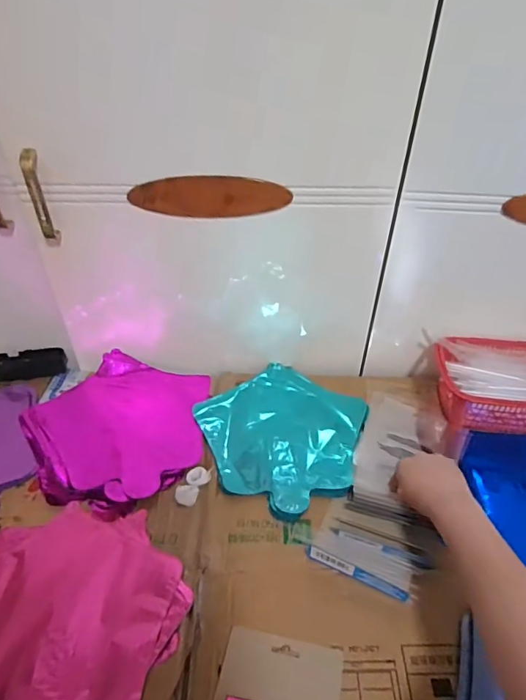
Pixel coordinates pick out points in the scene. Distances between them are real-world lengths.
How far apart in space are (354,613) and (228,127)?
616 mm

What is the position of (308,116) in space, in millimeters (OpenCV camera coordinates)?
(64, -319, 690)

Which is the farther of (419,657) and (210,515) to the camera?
(210,515)

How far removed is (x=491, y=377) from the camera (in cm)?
66.5

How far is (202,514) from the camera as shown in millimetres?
557

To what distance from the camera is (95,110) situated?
583 mm

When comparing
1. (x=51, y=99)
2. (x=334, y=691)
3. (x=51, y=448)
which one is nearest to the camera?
(x=334, y=691)

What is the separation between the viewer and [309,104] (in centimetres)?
68.4

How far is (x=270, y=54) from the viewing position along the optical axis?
25.75 inches

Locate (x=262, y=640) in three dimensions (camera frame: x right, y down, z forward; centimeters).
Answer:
(-0.1, 29.4, 45.1)

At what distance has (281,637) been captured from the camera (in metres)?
0.454

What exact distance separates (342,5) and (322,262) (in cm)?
31.6

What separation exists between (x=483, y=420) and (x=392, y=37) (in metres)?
0.523

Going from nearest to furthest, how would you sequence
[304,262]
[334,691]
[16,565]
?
[334,691], [16,565], [304,262]

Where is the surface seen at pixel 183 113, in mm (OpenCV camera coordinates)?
(-99, -293, 629)

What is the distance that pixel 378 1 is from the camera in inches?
25.26

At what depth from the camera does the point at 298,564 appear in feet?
1.679

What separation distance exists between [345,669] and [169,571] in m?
0.205

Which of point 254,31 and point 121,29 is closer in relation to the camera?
point 121,29

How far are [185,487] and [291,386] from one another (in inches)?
9.41

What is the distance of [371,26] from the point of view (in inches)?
25.74

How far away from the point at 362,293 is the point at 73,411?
0.455 metres

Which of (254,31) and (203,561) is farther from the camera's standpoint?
(254,31)
